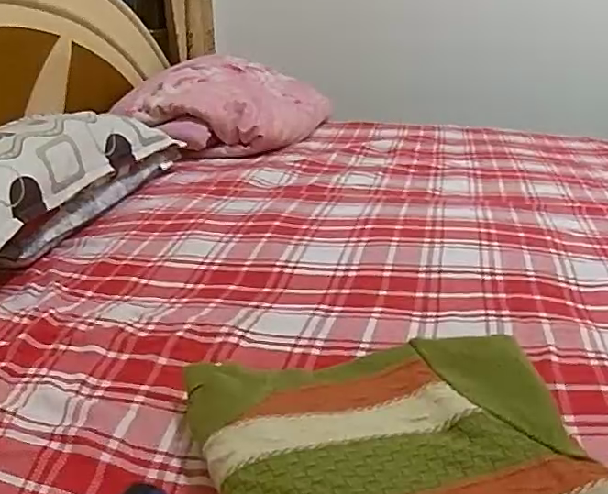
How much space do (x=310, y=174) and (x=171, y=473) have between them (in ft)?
2.39

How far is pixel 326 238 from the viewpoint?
71.5cm

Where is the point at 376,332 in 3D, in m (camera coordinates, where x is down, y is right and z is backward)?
(0.077, 0.065, -0.499)

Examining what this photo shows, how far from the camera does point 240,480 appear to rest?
0.909 feet

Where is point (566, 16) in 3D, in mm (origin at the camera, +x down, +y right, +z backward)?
(-994, 1024, -1998)

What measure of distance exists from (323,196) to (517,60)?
1608 mm

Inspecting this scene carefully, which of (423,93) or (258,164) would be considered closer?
(258,164)

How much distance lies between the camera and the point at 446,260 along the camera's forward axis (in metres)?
0.64

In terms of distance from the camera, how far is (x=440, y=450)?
11.34 inches

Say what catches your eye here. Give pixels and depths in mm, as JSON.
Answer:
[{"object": "pink pillow", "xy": [227, 105], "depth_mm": 1216}, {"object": "patterned pillow", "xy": [26, 188], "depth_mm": 668}]

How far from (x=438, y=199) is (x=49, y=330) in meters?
0.59

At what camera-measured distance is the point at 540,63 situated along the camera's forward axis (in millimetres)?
2075

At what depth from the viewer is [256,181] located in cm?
97.0

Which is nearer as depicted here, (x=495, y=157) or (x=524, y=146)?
(x=495, y=157)

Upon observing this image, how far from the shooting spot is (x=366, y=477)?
0.886 ft

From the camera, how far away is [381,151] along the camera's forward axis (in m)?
1.19

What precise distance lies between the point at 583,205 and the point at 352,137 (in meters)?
0.66

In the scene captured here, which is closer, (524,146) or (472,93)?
(524,146)
